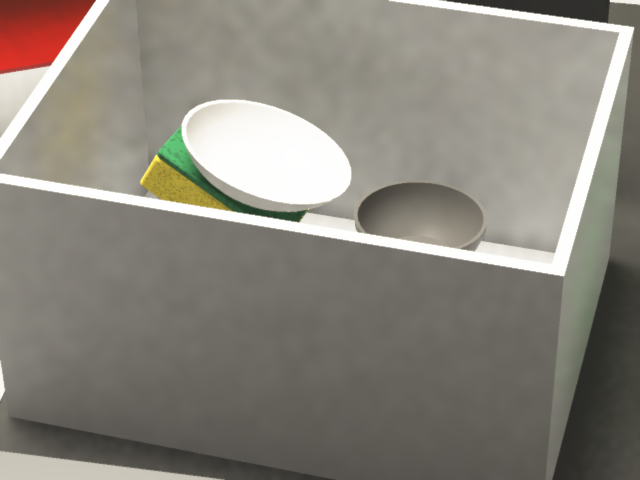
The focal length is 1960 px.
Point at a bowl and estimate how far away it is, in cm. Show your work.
Location: (265, 155)
Edges: (182, 126), (346, 187)
Apparent span = √((346 - 182)² + (187 - 126)²) = 175 px
Real span ≈ 12.5 cm
Distance = focal length × real span / apparent span = 1960 × 12.5 / 175 = 140.0 cm
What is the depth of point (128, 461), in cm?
141.1
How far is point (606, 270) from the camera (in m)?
1.58
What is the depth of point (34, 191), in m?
1.30
